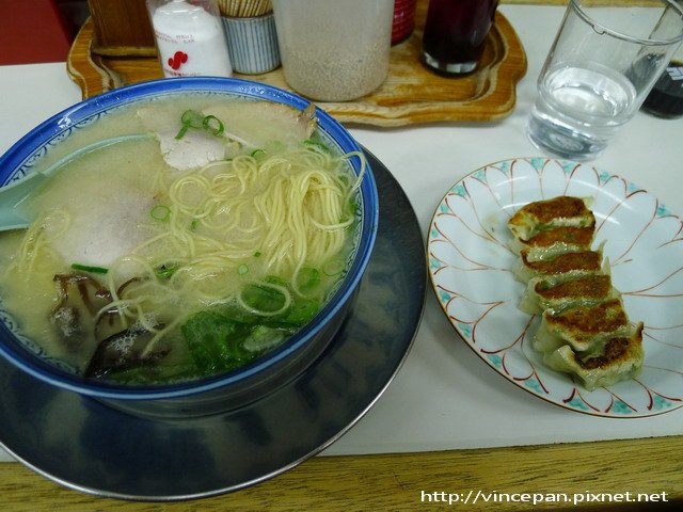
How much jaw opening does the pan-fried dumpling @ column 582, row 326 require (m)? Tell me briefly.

I'd put it at 0.033 m.

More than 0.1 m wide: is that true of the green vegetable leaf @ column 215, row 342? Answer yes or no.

no

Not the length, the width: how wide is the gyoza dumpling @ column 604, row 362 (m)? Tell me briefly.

Somewhere near 0.030 m.

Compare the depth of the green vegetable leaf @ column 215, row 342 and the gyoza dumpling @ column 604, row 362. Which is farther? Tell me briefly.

The gyoza dumpling, it's more distant.

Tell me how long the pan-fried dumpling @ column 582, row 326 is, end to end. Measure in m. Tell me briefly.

0.068 m.

